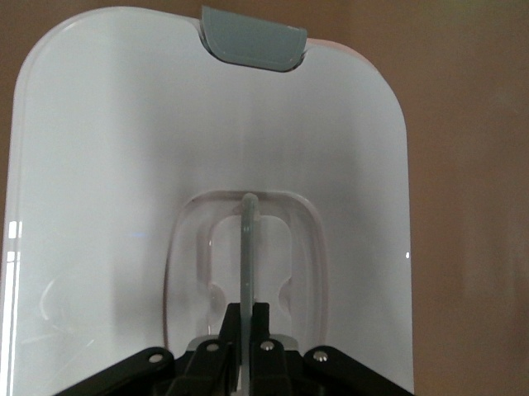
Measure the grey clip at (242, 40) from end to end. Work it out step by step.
Physical size ≈ 6.4 cm
Opposite edges: (203, 31), (302, 54)
Size in pixels = √((302 - 203)² + (54 - 31)²) = 102 px
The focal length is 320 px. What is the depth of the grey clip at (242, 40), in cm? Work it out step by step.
Depth = focal length × physical size / size in pixels = 320 × 6.4 / 102 = 20.1 cm
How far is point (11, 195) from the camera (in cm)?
15.0
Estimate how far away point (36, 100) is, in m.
0.16
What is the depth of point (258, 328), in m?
0.13
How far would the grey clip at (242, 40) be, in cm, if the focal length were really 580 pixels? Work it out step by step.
Depth = focal length × physical size / size in pixels = 580 × 6.4 / 102 = 36.4 cm
